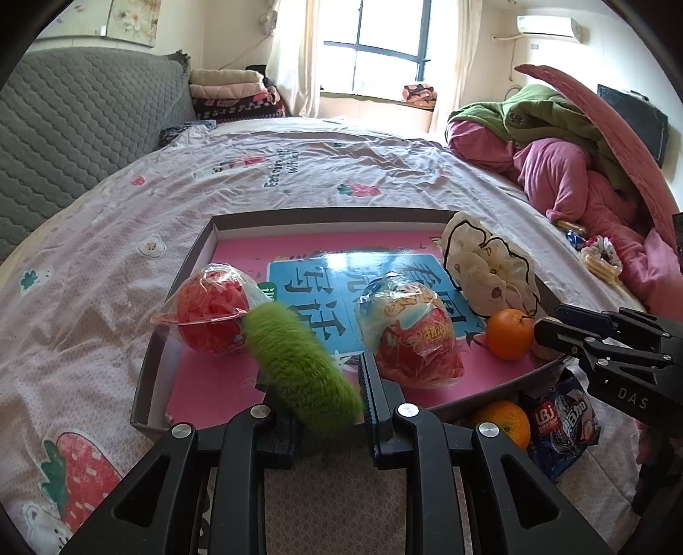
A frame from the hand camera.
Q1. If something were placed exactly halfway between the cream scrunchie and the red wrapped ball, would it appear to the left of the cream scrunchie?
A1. Yes.

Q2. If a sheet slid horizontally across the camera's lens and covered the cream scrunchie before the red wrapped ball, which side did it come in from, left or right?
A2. Right.

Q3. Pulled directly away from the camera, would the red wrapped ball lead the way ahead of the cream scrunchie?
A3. No.

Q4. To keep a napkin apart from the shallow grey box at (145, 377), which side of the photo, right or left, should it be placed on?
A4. Right.

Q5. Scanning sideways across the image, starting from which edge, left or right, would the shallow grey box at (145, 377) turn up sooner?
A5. Left.

